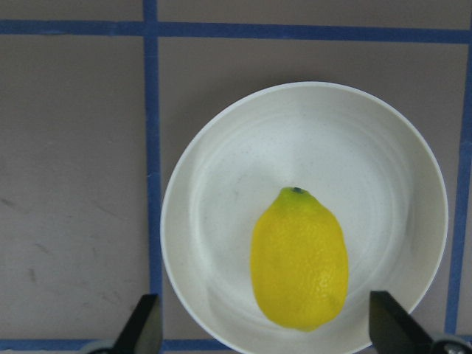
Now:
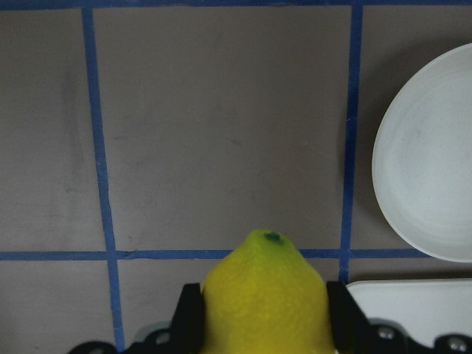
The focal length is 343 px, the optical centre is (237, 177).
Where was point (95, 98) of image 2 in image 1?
out of view
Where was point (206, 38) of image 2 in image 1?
out of view
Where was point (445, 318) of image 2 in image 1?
out of view
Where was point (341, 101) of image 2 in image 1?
[138, 152]
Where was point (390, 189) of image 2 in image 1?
[203, 265]
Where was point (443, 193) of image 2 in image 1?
hidden
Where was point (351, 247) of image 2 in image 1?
[165, 337]
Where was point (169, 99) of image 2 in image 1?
out of view
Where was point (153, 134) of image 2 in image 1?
out of view
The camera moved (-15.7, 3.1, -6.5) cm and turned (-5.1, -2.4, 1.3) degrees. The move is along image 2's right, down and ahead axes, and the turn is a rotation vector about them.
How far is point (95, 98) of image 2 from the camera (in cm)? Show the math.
Same point in image 1: out of view, so can't triangulate
Depth: about 31.6 cm
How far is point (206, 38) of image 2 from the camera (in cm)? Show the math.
Same point in image 1: out of view, so can't triangulate
Depth: about 30.4 cm
